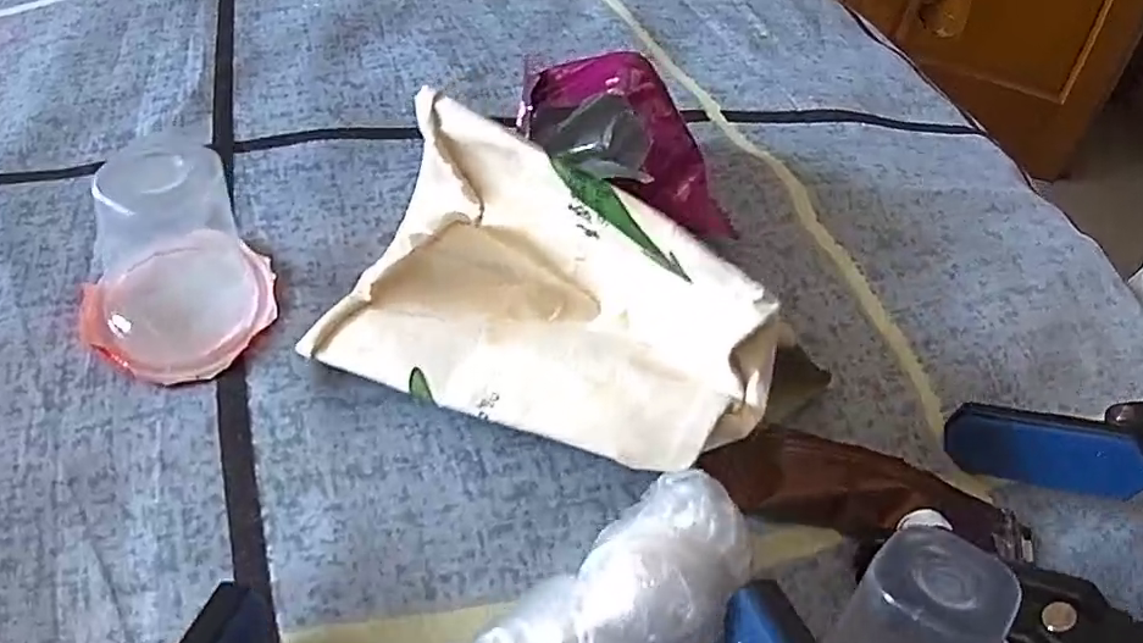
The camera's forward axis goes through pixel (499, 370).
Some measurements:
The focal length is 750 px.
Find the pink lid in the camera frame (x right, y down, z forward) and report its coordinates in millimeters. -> (-76, -31, 163)
